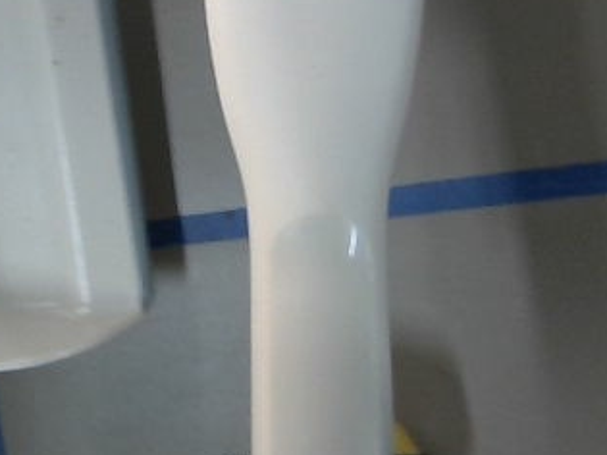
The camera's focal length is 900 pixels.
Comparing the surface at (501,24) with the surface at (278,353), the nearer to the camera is the surface at (278,353).
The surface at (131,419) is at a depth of 30.9 centimetres.
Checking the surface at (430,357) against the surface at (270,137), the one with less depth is the surface at (270,137).
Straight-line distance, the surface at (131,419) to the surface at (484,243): 13.3 centimetres.
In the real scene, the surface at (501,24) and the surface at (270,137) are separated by 13.1 centimetres, point to point.
